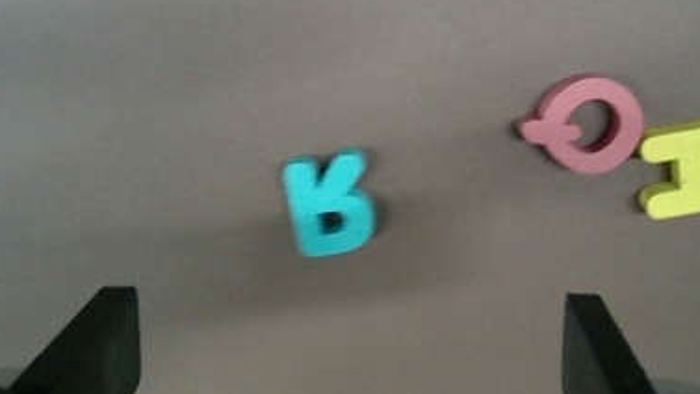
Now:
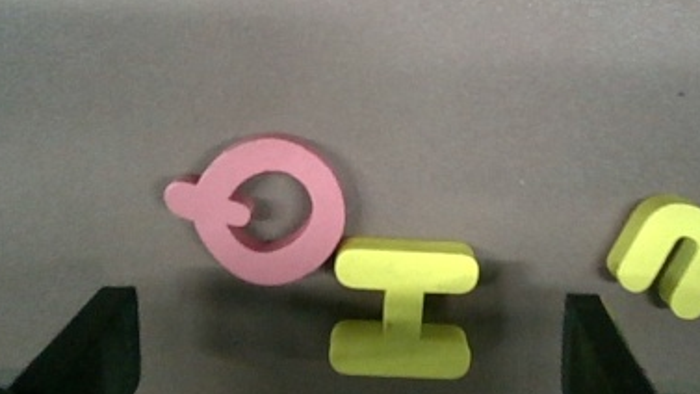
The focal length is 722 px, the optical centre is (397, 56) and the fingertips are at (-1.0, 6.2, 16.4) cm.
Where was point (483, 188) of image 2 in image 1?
out of view
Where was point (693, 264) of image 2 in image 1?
out of view
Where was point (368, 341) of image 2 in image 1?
[670, 194]
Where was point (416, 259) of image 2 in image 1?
[694, 134]
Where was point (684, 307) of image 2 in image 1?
out of view
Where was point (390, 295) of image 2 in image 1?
[681, 161]
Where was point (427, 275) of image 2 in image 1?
out of view
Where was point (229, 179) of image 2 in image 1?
[562, 112]
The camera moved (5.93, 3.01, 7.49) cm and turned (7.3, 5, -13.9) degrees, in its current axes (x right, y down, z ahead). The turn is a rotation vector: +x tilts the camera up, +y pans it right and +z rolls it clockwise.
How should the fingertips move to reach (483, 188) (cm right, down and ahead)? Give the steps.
Match in image 1: out of view, so can't triangulate
Depth by eye ≈ 16.5 cm
Right of the camera = (x - centre x) · depth / focal length = (483 - 397) · 16.5 / 722 = 2.0 cm
Down from the camera = (y - centre y) · depth / focal length = (188 - 56) · 16.5 / 722 = 3.0 cm
Offset = (right, down, depth) - fingertips = (2.0, 3.0, 16.5) - (-1.0, 6.2, 16.4) = (3.0, -3.2, 0.1) cm
Would closing now pinch that exact spot? no
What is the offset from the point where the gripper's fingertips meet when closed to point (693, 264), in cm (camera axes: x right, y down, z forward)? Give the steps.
Match in image 1: out of view, so can't triangulate
Depth by eye ≈ 16.1 cm
Right of the camera = (x - centre x) · depth / focal length = (693 - 397) · 16.1 / 722 = 6.6 cm
Down from the camera = (y - centre y) · depth / focal length = (264 - 56) · 16.1 / 722 = 4.6 cm
Offset = (right, down, depth) - fingertips = (6.6, 4.6, 16.1) - (-1.0, 6.2, 16.4) = (7.6, -1.6, -0.3) cm
Would closing now pinch that exact spot? no
